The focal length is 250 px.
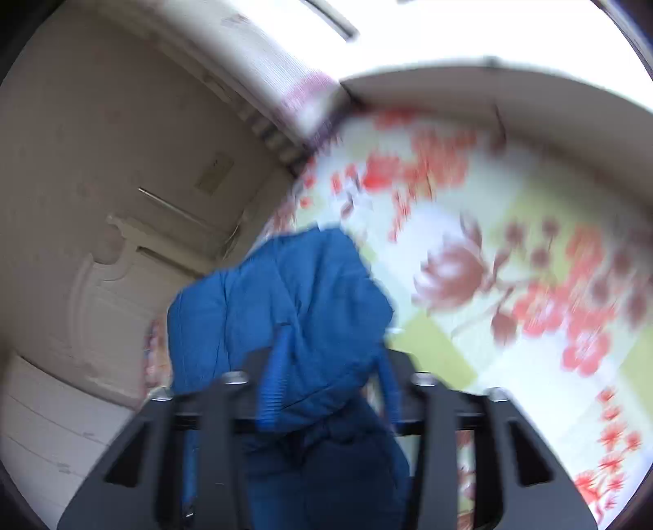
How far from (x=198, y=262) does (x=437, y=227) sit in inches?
43.24

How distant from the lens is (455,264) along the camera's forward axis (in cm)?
13.4

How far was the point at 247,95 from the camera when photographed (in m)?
0.272

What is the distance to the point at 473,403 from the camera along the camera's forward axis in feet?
0.221

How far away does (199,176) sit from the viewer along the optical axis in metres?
0.875

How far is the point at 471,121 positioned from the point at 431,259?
0.131 metres

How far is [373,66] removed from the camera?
19.3cm

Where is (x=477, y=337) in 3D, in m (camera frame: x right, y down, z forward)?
(0.076, 0.035, 0.108)

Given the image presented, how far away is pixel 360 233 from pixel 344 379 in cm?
12.8

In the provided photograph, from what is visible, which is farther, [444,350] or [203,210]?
[203,210]

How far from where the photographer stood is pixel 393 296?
0.158 m

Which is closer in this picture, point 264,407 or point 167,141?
point 264,407

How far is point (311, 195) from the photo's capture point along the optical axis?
30.0cm

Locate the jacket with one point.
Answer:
[286, 294]

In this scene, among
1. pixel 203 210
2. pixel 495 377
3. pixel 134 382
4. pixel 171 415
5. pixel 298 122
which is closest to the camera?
pixel 171 415

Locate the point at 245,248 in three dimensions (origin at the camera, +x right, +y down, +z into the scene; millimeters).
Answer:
(-277, -68, 808)

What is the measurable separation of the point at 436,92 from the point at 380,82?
0.081m

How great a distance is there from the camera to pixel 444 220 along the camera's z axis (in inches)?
5.96
